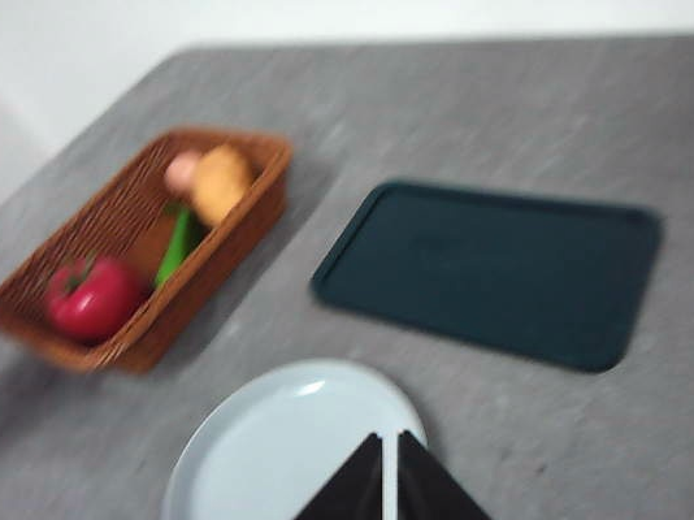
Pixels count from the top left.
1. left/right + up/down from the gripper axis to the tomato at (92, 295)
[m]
It's 0.248 m to the left and 0.096 m down.
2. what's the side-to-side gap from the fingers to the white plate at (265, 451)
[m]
0.089 m to the left, approximately.
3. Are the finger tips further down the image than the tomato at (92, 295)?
Yes.
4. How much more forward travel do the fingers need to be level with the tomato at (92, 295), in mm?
363 mm.
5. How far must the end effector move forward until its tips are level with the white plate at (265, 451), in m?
Around 0.259 m to go.
